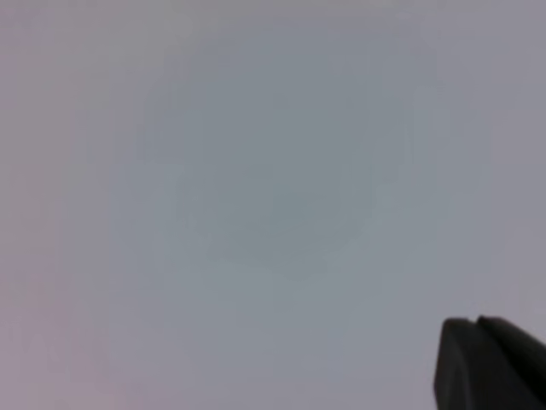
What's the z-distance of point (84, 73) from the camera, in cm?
Around 33.6 centimeters.

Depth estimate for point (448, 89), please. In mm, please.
Estimated at 328 millimeters.

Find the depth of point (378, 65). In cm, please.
Somewhere near 32.8 centimeters.

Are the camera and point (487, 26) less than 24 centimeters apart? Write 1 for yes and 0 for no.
0

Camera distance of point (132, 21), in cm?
33.0 centimeters, roughly.

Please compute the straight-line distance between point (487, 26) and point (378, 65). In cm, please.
That's roughly 6.9 centimeters.

